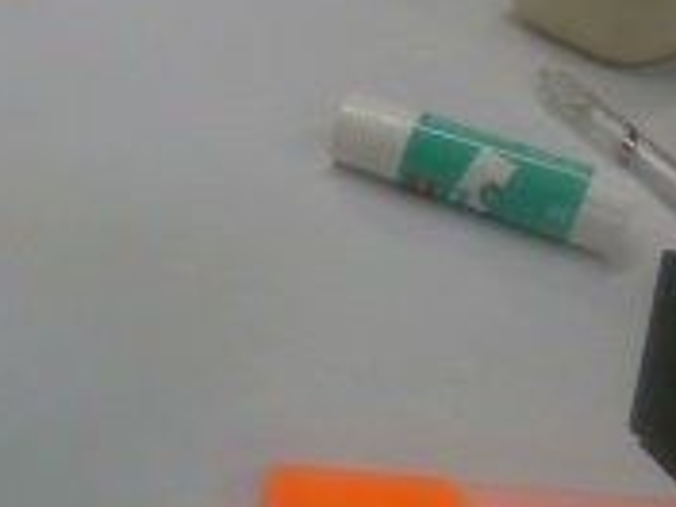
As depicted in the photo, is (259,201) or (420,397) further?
(259,201)

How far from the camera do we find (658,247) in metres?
0.297

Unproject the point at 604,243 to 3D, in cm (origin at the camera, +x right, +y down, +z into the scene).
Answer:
(8.0, -0.3, 27.9)

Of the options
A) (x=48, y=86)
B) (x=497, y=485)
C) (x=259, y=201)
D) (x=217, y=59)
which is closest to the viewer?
(x=497, y=485)

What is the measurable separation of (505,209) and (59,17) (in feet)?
0.712

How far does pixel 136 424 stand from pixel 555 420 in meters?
0.107

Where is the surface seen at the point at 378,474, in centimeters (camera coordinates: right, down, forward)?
(0.8, 4.8, 18.7)

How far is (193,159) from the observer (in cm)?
29.2

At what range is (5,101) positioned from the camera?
302mm

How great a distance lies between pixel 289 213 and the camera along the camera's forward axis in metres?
0.277

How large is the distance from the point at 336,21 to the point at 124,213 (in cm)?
18.5

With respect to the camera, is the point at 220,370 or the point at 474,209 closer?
the point at 220,370

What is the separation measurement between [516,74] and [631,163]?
0.076 metres

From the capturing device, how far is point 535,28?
428 mm

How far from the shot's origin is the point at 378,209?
11.30 inches

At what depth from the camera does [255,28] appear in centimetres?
38.4

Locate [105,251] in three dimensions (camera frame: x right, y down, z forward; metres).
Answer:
(-0.071, -0.001, 0.247)

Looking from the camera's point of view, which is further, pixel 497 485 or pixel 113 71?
pixel 113 71

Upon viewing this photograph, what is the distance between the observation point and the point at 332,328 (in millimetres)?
239

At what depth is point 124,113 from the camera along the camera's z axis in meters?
0.309

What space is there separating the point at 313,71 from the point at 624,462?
20.6 cm

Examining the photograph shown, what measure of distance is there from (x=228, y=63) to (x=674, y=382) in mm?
286

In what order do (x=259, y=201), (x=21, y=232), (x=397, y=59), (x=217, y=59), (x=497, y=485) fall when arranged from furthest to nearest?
(x=397, y=59) → (x=217, y=59) → (x=259, y=201) → (x=21, y=232) → (x=497, y=485)
